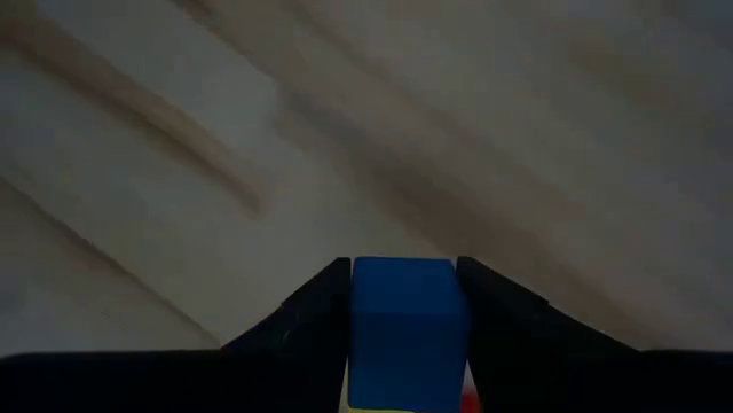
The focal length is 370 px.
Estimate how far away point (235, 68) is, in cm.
18.8
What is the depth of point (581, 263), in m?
0.173
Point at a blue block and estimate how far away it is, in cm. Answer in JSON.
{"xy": [410, 319], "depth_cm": 8.4}
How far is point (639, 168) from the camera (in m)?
0.165
